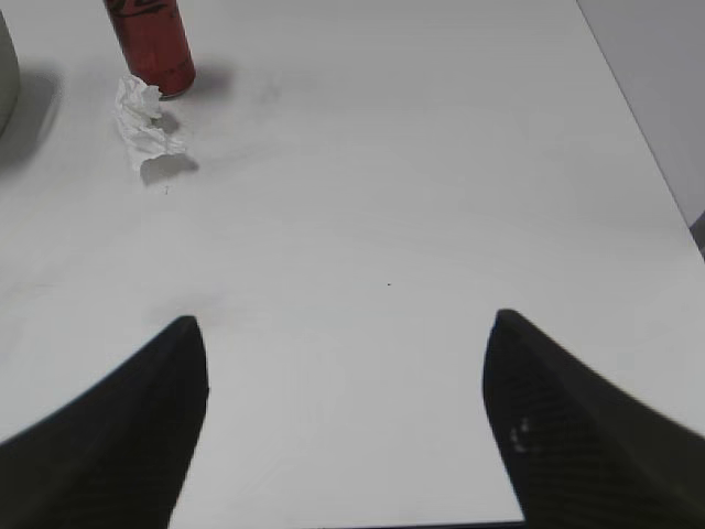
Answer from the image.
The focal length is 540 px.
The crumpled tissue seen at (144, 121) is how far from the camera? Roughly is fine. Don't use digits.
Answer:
eighteen inches
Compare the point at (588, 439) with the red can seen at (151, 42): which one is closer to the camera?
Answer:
the point at (588, 439)
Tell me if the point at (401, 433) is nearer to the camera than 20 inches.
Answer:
yep
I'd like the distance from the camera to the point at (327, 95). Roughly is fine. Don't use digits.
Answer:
twenty inches
